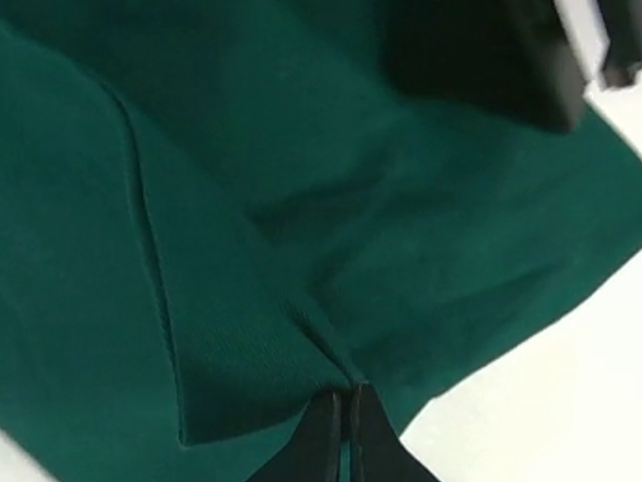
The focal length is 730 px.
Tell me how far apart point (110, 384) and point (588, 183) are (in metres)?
0.206

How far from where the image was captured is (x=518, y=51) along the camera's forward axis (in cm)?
22.5

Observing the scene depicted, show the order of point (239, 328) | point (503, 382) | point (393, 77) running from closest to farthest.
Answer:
point (239, 328)
point (393, 77)
point (503, 382)

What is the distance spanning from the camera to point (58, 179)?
233 millimetres

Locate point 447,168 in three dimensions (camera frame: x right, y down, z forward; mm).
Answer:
(50, -29, 291)

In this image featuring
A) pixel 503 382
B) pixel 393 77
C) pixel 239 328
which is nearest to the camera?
pixel 239 328

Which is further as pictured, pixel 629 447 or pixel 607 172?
pixel 629 447

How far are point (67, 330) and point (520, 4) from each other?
0.624 ft

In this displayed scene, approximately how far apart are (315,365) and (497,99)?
0.463 feet

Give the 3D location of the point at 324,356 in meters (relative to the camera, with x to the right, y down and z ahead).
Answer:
(0.001, 0.023, 0.143)

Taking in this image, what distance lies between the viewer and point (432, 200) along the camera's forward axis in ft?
0.954

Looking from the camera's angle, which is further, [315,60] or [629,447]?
[629,447]

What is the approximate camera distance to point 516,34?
20.5 cm

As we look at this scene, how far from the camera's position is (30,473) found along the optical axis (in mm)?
334

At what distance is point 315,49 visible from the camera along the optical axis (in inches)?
11.30

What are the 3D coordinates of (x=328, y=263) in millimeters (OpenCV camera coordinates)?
(3, 9, 288)

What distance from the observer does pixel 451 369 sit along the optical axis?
0.300 m

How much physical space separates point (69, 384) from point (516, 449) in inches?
9.08

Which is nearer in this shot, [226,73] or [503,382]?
[226,73]

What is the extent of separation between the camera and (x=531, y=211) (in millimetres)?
294

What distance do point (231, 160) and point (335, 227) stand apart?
0.159ft

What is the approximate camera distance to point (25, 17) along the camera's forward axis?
286 millimetres

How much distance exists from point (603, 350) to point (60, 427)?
270 mm
